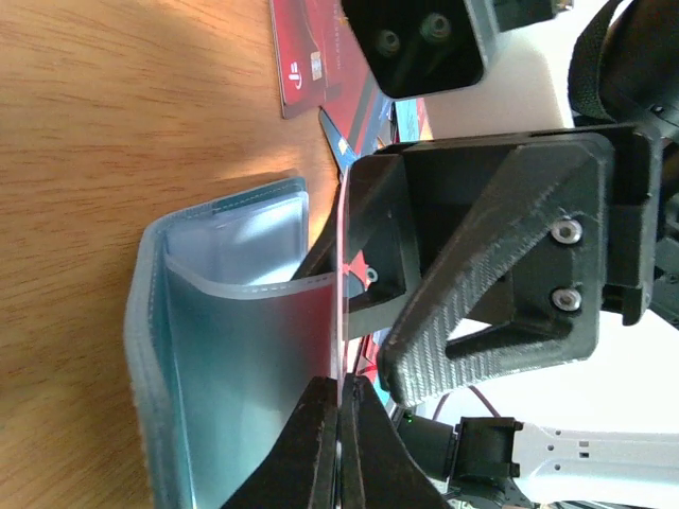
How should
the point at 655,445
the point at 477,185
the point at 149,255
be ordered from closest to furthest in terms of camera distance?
the point at 149,255
the point at 477,185
the point at 655,445

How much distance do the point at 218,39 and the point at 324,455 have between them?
4.64 inches

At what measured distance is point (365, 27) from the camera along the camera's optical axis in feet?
0.417

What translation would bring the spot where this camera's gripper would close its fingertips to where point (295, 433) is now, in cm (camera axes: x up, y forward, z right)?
(0.4, -2.8, -0.7)

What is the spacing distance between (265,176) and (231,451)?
0.320ft

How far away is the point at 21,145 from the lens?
3.15 inches

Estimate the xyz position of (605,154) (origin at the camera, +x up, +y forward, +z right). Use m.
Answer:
(0.025, 0.106, 0.069)

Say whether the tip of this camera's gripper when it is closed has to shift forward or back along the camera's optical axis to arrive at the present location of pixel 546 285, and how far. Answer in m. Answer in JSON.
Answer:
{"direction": "forward", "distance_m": 0.022}

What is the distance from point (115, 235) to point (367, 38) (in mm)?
94

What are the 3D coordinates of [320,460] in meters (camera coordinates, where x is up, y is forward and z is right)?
(-0.031, 0.061, -0.002)

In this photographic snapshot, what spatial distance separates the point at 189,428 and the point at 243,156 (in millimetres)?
88

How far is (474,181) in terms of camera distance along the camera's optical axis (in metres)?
0.135

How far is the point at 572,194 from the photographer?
10.2cm

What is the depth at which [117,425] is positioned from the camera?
0.113 metres

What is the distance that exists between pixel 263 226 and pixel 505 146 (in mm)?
87

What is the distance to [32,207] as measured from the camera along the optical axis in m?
0.084

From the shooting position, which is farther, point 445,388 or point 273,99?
point 273,99

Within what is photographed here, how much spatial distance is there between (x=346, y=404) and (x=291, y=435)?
1.5cm

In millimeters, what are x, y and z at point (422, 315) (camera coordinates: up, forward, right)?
(-14, 89, 19)

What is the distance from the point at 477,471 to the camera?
0.421m

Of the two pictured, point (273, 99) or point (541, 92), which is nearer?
point (541, 92)

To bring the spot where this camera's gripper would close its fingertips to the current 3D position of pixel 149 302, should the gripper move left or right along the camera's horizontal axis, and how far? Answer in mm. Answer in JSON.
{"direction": "left", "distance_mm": 44}

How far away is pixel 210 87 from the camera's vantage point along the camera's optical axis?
12.5 centimetres

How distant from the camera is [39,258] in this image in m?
0.087

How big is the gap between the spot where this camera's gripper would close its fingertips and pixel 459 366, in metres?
0.029

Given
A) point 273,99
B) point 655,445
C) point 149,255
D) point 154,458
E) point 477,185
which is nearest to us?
point 154,458
